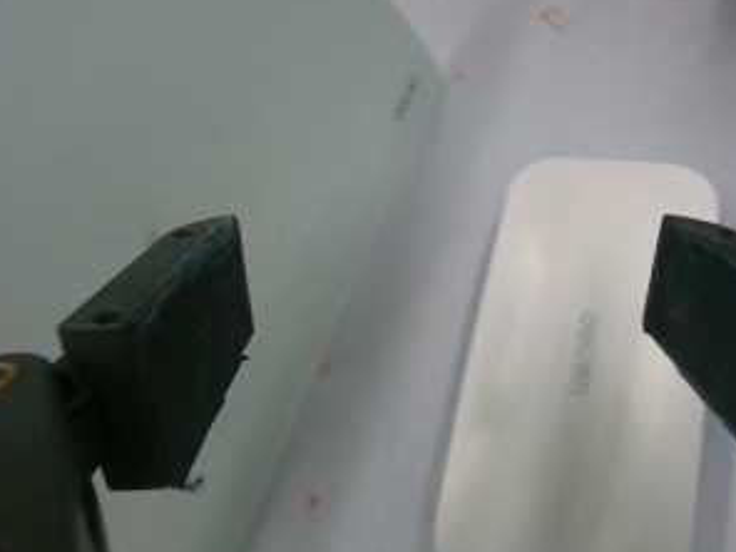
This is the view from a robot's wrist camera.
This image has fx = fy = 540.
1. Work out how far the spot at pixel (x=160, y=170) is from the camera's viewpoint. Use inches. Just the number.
5.8
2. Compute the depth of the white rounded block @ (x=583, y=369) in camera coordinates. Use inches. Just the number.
6.2
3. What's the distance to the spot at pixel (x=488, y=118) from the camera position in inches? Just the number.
8.3
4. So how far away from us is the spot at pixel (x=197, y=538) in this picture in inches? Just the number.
6.7
